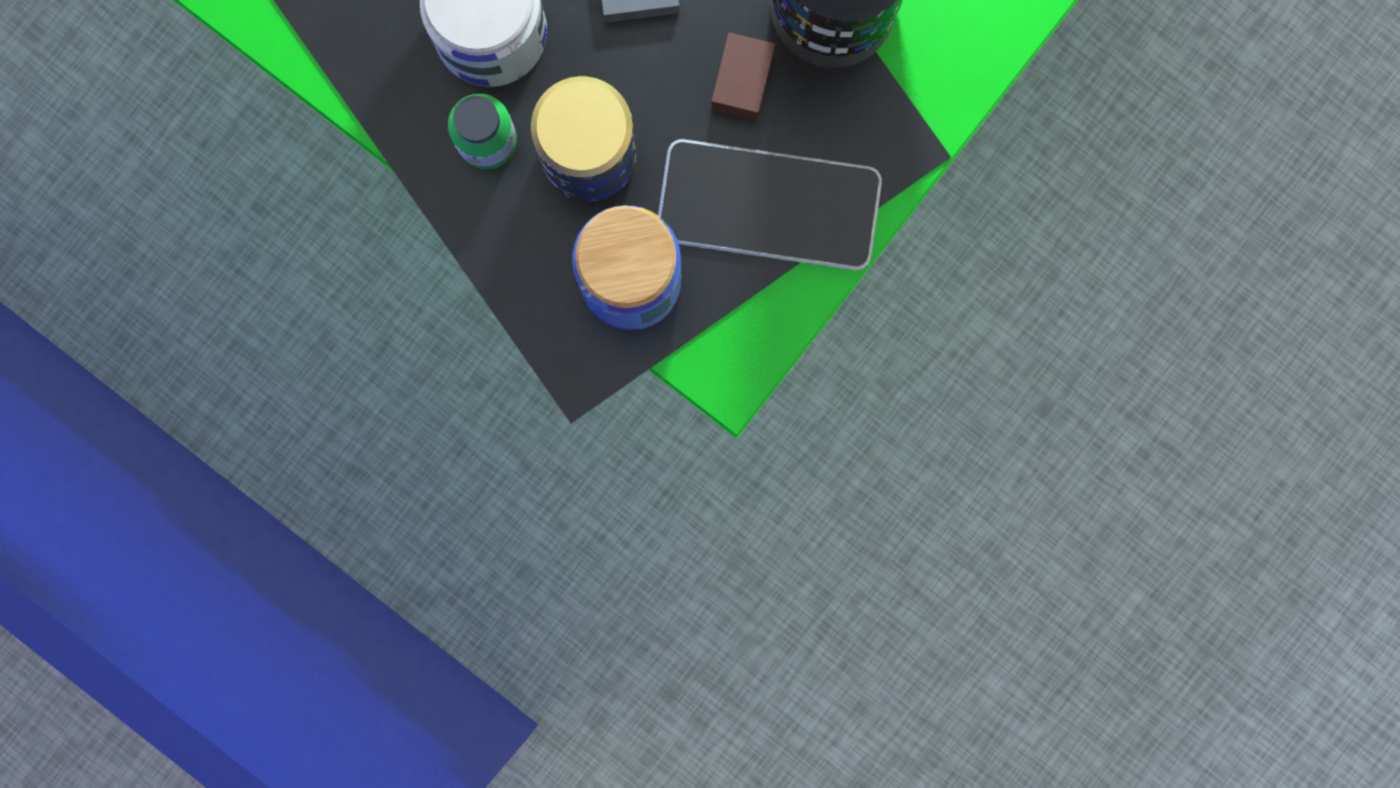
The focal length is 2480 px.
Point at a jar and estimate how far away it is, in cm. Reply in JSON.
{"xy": [628, 267], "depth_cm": 157.6}
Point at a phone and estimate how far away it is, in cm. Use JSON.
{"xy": [770, 204], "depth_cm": 172.1}
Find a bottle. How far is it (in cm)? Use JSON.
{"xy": [482, 131], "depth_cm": 164.4}
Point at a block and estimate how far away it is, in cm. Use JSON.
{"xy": [742, 76], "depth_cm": 170.1}
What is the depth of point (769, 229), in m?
1.72
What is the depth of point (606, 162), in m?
1.61
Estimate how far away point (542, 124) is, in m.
1.61
